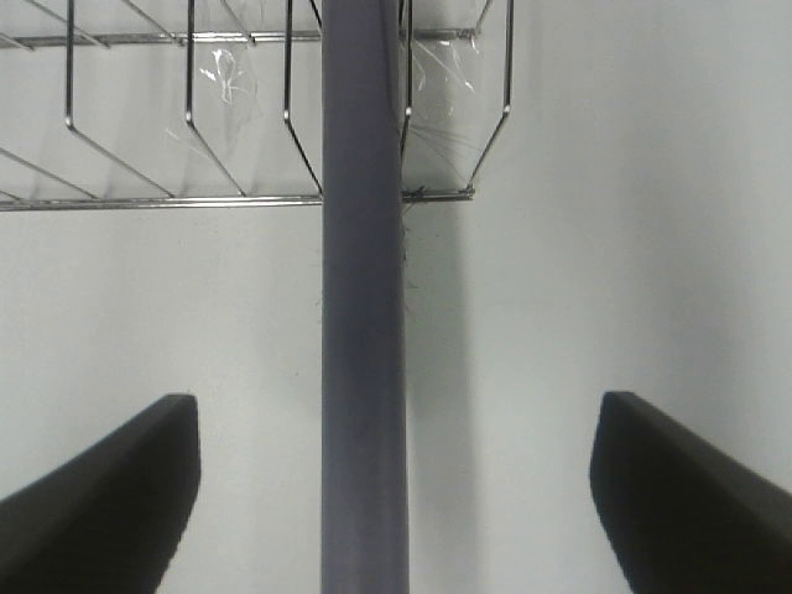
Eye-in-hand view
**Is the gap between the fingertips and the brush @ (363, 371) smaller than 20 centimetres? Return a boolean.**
true

